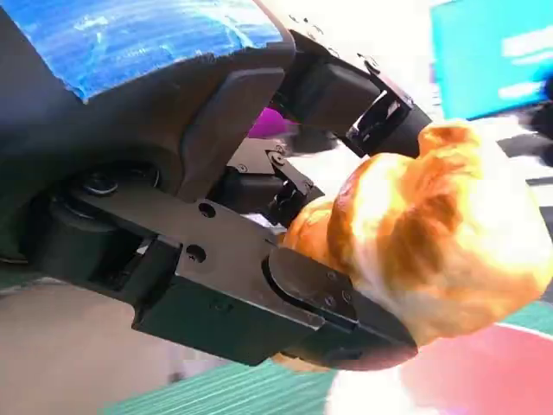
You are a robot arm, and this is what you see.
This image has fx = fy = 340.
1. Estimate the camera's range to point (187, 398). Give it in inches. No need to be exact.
That's 16 in.
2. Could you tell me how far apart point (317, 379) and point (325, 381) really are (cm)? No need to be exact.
My estimate is 1 cm.
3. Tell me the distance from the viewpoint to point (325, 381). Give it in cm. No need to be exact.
I'd say 39 cm.
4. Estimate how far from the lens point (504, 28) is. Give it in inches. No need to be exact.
Estimated at 35 in.
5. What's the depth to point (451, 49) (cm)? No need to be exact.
About 90 cm.
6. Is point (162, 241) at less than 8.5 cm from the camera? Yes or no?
yes
